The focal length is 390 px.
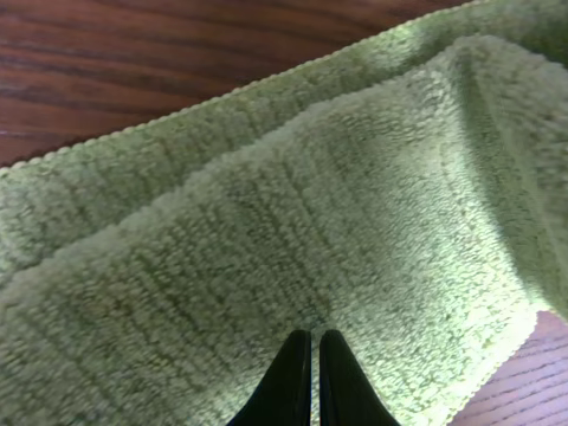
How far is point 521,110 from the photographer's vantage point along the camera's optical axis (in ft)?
0.28

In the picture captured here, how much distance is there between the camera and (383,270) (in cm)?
9.6

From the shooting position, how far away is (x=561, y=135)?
0.265ft

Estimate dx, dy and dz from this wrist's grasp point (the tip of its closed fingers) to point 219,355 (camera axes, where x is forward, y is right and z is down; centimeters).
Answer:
(0.3, -2.3, 0.2)

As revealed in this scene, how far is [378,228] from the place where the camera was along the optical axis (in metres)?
0.10

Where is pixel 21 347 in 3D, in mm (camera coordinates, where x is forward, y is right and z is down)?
(90, -59, 30)

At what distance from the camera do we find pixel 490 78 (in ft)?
0.29

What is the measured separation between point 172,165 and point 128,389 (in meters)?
0.06

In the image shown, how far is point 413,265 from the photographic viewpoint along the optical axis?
98mm

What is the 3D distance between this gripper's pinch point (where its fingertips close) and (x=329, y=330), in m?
0.009

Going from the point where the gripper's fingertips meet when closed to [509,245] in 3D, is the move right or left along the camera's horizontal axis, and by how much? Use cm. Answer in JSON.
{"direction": "right", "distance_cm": 5.5}

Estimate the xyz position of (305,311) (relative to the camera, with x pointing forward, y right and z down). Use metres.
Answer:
(0.095, 0.006, 0.024)

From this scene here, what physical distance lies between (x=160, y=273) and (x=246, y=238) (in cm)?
2.2

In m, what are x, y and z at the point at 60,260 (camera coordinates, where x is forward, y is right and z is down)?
(0.090, -0.050, 0.011)

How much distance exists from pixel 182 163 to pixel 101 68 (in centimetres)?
3.1

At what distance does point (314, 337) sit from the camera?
0.316 feet

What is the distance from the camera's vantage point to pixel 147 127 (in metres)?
0.09

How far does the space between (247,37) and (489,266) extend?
3.60 inches

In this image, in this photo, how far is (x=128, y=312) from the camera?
0.09 metres

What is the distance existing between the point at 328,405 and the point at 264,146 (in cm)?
5.5

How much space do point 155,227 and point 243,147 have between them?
27 mm
